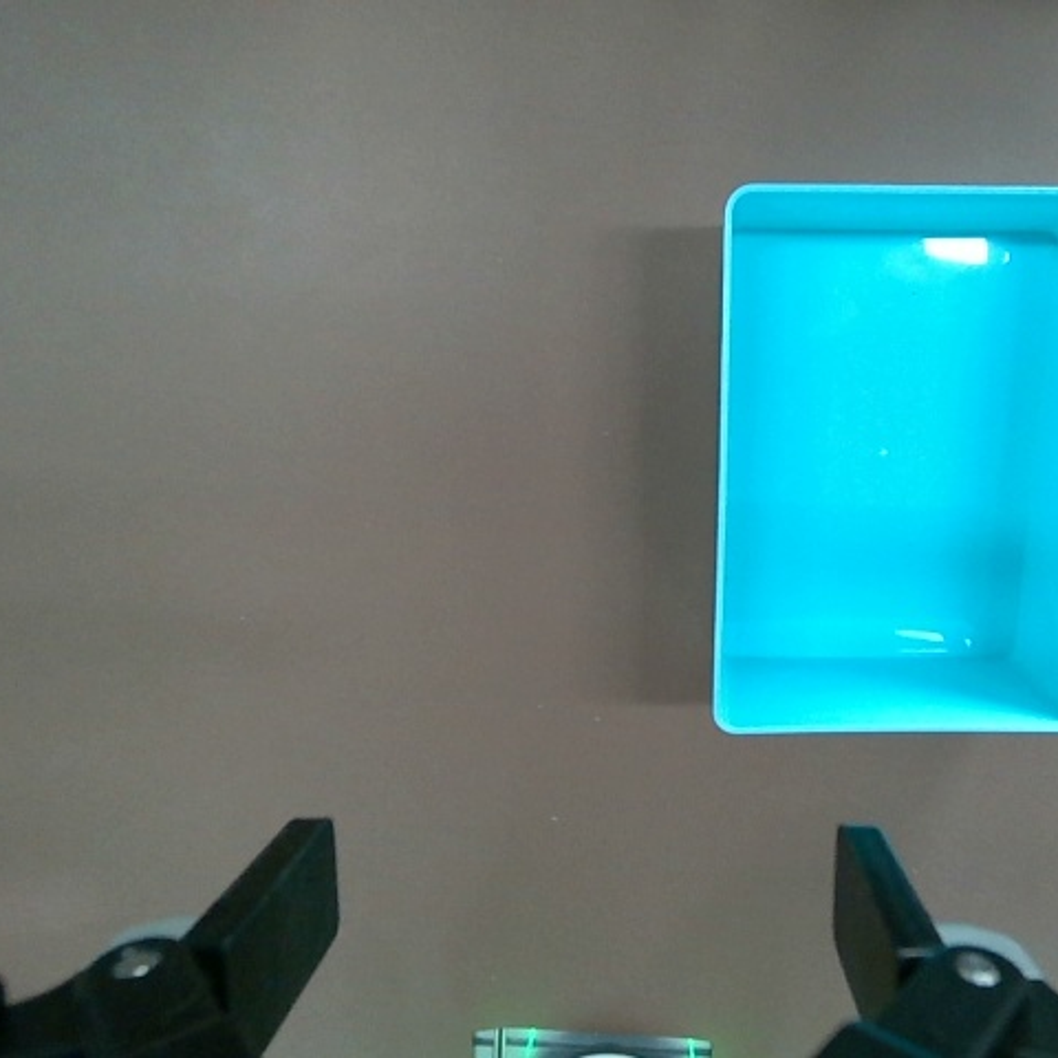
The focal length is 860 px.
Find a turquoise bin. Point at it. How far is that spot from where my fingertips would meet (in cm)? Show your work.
Where the fingertips would meet: pixel (592, 843), depth ~ 16.4 cm
Turquoise bin: pixel (935, 347), depth ~ 57.6 cm
Forward = object depth - fingertip depth = 57.6 - 16.4 = 41.2 cm
Right of the fingertips ~ 20.5 cm
Down from the fingertips ~ -18.5 cm
Distance = sqrt(forward**2 + right**2 + down**2) = sqrt(41.2**2 + 20.5**2 + (-18.5)**2) = 49.6 cm
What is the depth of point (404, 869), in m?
0.666
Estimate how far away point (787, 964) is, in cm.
68.8
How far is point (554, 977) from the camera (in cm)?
69.0
